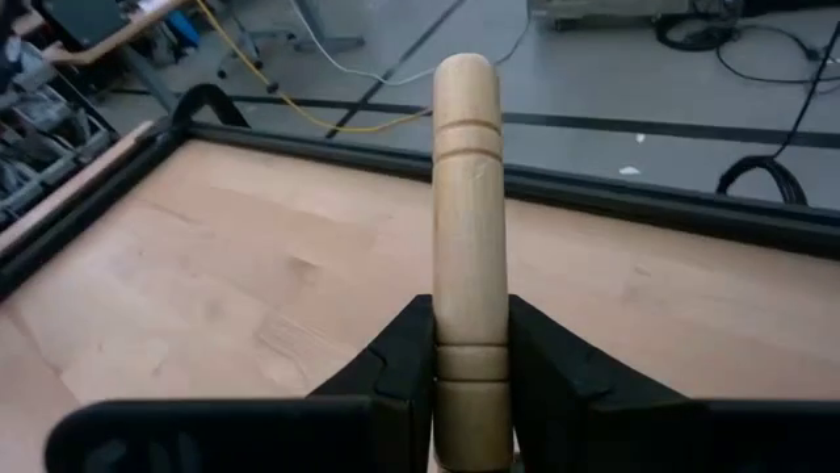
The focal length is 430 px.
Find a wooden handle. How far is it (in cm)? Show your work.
Location: (467, 209)
Endpoints: (434, 264), (506, 262)
Apparent span = sqrt((506 - 434)**2 + (264 - 262)**2) = 72 px
Physical span ~ 1.6 cm
Depth = focal length * physical span / apparent span = 430 * 1.6 / 72 = 9.6 cm
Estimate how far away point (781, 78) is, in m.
1.468
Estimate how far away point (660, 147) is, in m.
1.443
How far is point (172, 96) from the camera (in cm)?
235.7
